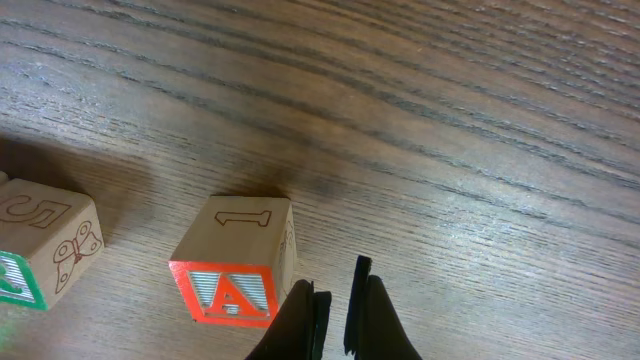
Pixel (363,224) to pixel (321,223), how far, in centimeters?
approx. 1.5 centimeters

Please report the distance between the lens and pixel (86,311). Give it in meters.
approx. 0.167 meters

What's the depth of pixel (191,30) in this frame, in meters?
approx. 0.084 meters

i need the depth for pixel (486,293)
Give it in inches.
approx. 5.1 inches

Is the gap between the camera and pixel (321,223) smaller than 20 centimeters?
yep

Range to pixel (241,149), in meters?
approx. 0.102 meters

